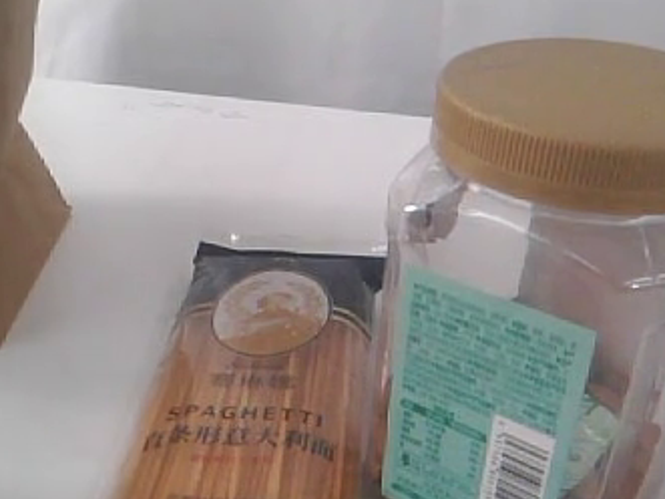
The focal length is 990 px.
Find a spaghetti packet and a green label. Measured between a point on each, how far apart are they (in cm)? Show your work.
Spaghetti packet: at (242, 471), depth ≈ 35.1 cm
Green label: at (491, 371), depth ≈ 30.9 cm
Offset across the image ≈ 8.8 cm
Depth offset = 35.1 − 30.9 = 4.2 cm
Distance = √(offset across the image² + depth offset²) = √(8.8² + 4.2²) = 9.8 cm
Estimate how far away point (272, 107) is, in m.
0.739
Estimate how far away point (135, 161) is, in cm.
64.6
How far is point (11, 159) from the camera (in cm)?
48.1
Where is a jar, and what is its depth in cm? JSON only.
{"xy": [571, 216], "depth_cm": 27.1}
